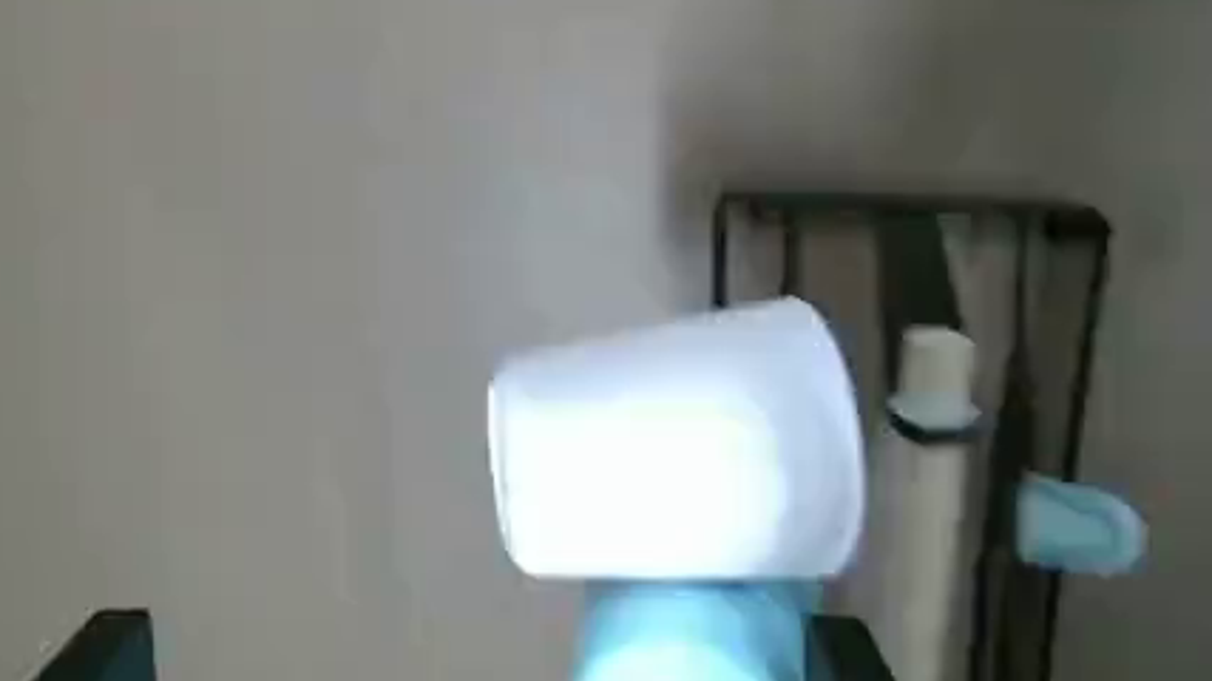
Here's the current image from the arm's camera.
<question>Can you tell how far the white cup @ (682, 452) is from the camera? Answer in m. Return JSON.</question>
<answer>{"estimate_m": 0.267}</answer>
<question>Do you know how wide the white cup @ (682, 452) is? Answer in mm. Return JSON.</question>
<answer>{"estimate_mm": 90}</answer>
